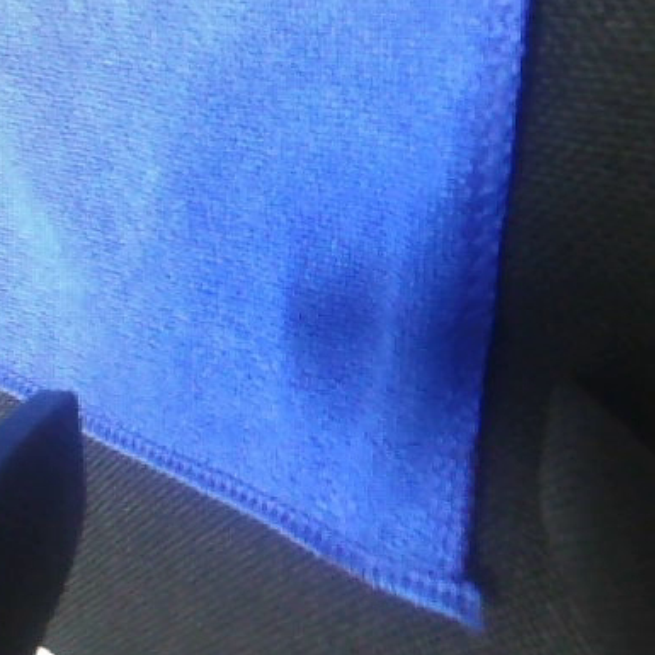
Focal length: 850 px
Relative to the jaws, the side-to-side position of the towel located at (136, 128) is 2.9 centimeters to the left.
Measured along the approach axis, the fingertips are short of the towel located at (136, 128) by 4.6 centimeters.
